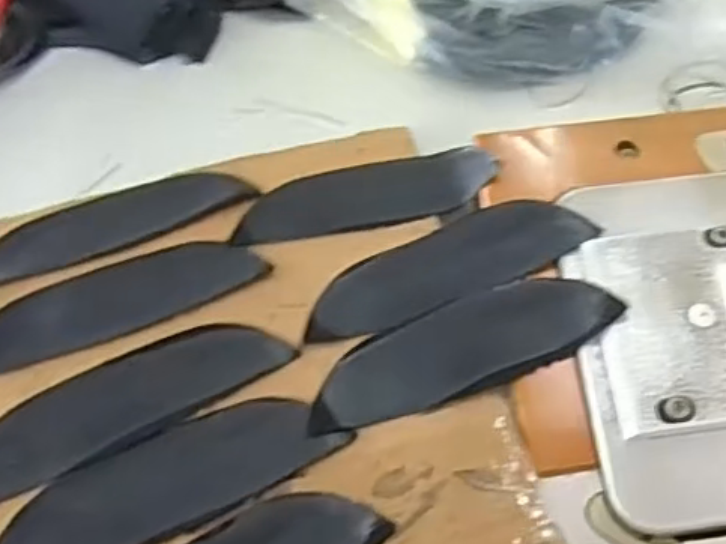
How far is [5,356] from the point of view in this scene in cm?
43.7

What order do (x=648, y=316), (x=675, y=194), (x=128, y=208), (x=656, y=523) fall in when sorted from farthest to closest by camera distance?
(x=128, y=208) > (x=675, y=194) > (x=648, y=316) > (x=656, y=523)

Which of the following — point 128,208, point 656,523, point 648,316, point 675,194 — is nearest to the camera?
point 656,523

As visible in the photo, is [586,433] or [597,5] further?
[597,5]

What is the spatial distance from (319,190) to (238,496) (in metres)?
0.179

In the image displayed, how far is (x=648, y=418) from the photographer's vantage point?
13.98 inches

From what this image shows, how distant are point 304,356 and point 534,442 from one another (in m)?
0.116

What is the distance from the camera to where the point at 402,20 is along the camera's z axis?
1.824 ft

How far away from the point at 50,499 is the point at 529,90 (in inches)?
13.25

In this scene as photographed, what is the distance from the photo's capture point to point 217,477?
379mm

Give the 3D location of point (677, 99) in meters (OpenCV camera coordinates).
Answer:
(0.198, -0.109, 0.509)

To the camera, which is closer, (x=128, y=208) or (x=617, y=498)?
(x=617, y=498)

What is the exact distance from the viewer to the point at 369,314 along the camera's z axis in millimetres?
422

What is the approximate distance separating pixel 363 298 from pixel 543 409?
0.107 m

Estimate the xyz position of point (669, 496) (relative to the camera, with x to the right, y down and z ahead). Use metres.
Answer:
(0.127, 0.094, 0.344)

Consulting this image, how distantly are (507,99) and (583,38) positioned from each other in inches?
2.44

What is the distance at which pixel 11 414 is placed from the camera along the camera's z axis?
417mm

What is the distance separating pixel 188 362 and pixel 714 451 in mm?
240

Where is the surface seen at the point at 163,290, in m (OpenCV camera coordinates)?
(-0.097, 0.008, 0.452)

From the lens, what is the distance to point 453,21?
0.538 meters

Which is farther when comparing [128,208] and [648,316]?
[128,208]

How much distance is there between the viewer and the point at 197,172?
0.505 meters

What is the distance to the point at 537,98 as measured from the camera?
51.7cm
